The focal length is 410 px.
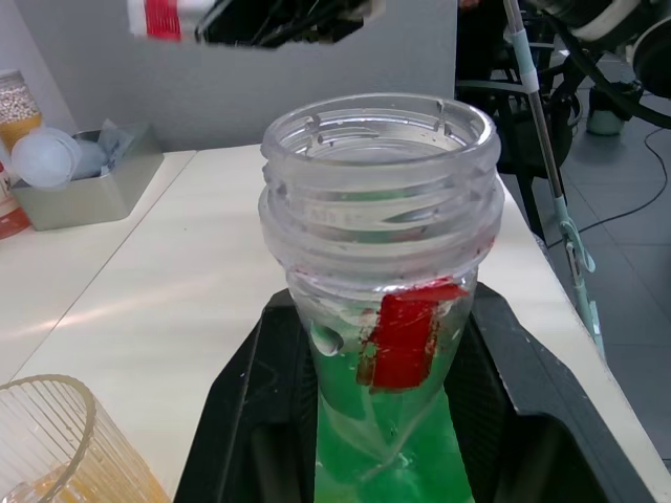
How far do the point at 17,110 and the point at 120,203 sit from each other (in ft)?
0.588

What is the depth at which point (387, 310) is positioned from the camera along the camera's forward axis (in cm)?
5.9

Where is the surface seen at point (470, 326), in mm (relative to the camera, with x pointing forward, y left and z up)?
(68, -22, -12)

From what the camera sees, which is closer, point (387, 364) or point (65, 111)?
point (387, 364)

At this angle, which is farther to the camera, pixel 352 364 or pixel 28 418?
pixel 28 418

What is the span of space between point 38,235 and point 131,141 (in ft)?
0.534

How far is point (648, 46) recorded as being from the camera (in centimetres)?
24.1

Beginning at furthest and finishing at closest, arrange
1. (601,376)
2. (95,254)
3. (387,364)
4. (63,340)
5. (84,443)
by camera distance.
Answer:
(95,254), (63,340), (601,376), (84,443), (387,364)

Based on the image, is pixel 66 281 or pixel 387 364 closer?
pixel 387 364

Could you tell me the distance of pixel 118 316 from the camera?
0.341 m

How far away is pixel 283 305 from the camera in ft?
0.240

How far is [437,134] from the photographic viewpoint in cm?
7.3

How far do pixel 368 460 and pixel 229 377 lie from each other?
4.2 centimetres

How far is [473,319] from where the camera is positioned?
6.8 centimetres

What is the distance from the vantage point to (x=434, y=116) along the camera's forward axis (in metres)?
0.073

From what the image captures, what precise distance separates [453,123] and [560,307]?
0.871ft

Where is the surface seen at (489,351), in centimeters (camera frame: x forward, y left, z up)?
(6.2, -2.3, -1.5)

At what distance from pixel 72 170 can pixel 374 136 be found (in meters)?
0.452

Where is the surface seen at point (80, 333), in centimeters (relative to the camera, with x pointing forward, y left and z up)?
(33.0, 20.4, -6.6)

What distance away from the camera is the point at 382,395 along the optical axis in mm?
69

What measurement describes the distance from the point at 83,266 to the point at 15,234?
5.31 inches

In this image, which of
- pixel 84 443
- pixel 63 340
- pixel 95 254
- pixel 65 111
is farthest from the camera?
pixel 65 111

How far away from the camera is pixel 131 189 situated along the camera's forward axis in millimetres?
487
